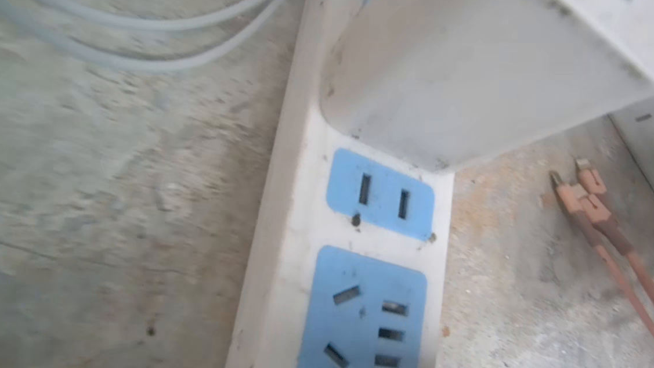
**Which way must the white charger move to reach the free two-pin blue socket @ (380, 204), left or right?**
left

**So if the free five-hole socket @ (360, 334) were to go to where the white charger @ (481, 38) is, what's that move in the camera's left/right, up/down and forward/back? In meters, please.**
right by 0.021, up by 0.054 and back by 0.030

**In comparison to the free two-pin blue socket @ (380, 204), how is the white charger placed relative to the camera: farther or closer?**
closer

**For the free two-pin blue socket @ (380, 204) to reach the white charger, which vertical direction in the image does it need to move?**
up

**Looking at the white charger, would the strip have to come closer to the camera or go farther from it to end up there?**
closer

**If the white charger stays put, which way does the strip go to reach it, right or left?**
right

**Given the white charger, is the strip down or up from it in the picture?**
down

